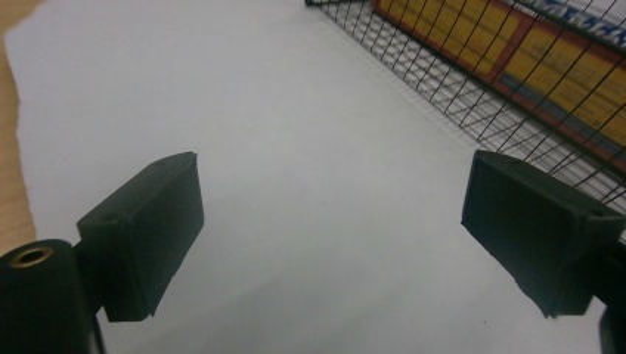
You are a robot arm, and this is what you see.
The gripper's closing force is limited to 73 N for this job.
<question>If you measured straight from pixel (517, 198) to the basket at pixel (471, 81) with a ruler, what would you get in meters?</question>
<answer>0.203m</answer>
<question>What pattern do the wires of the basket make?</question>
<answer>A criss-cross grid</answer>
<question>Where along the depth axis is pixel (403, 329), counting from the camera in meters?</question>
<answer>0.119m.</answer>
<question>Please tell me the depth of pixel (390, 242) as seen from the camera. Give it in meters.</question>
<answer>That's 0.143m.</answer>
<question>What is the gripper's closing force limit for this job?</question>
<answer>The closing force limit is 73 N.</answer>
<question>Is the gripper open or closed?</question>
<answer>It is open</answer>
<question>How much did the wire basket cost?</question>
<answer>The photo can't show what the wire basket cost.</answer>
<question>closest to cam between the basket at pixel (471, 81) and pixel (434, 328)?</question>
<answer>Looks like pixel (434, 328).</answer>
